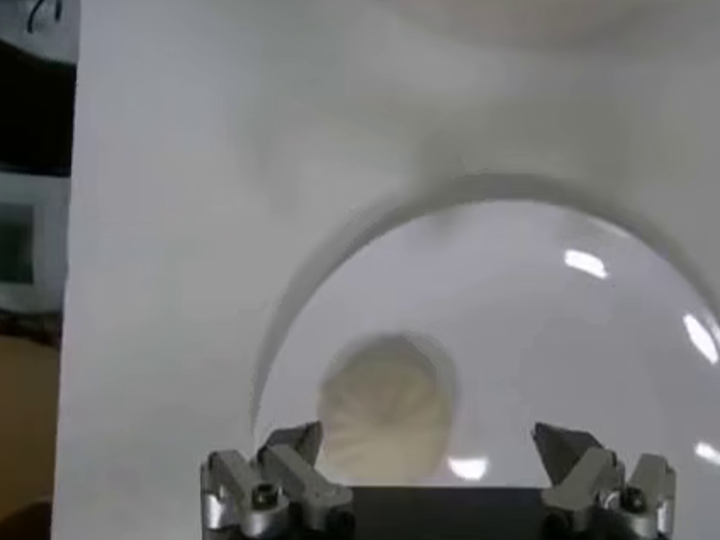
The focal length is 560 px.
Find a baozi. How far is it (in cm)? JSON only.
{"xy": [388, 405], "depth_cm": 35.1}
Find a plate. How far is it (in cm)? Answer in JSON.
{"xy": [620, 379], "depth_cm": 36.0}
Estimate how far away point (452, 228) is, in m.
0.341
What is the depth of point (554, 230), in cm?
34.9
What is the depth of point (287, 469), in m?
0.165
